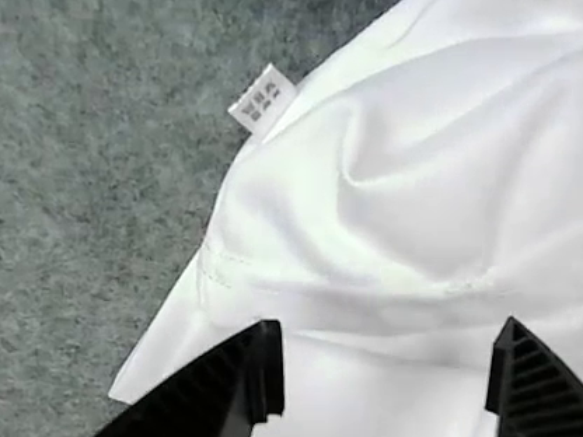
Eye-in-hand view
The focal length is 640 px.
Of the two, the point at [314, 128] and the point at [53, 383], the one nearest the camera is the point at [314, 128].
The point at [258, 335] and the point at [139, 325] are 7.1 cm apart.
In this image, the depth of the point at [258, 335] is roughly 12.3 cm.
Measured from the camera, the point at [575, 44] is 14.6 cm away.
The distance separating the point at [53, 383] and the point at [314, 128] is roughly 10.9 cm.
